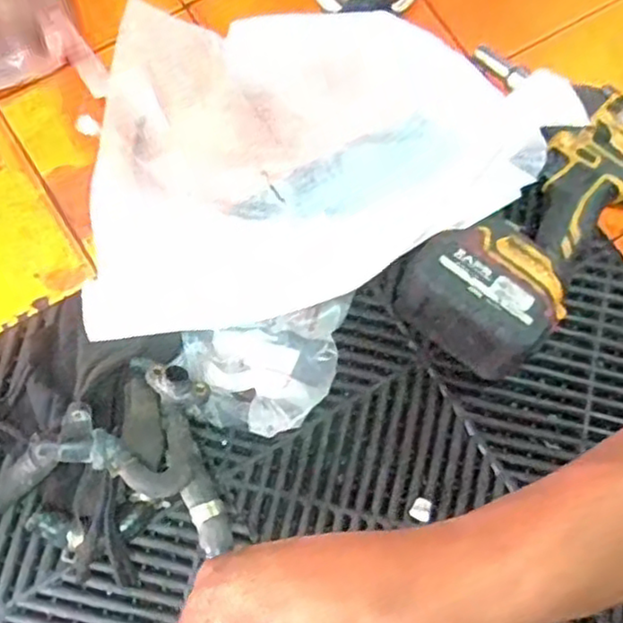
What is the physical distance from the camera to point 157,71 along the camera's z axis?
2.118 feet

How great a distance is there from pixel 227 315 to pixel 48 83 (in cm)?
27.9

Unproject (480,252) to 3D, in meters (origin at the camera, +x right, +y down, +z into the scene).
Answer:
(0.126, -0.037, 0.545)

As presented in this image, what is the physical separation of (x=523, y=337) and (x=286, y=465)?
0.671 feet

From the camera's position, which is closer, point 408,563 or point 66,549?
point 408,563

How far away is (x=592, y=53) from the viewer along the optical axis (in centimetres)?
74.3

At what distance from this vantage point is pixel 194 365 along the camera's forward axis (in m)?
0.564

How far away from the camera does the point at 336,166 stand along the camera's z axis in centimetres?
63.7

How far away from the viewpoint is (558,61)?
761 millimetres

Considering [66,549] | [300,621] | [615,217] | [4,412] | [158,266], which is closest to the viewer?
[300,621]

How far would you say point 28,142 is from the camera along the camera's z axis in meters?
0.639

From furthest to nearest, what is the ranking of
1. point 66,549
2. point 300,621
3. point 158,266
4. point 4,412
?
point 158,266 → point 4,412 → point 66,549 → point 300,621

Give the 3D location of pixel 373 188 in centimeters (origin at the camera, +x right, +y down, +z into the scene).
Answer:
(5.2, -9.8, 63.5)

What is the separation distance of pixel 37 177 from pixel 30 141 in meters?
0.038

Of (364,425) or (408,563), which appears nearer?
(408,563)

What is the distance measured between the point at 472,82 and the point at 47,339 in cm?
42.2

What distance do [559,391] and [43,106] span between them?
1.724ft

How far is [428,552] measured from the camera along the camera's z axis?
7.68 inches

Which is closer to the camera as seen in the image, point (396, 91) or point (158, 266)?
point (158, 266)

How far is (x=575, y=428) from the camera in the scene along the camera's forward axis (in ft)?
1.890

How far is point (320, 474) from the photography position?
0.540m

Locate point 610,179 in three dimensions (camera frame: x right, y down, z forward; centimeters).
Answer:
(24.3, -9.8, 61.3)

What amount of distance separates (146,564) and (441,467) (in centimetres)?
25.6
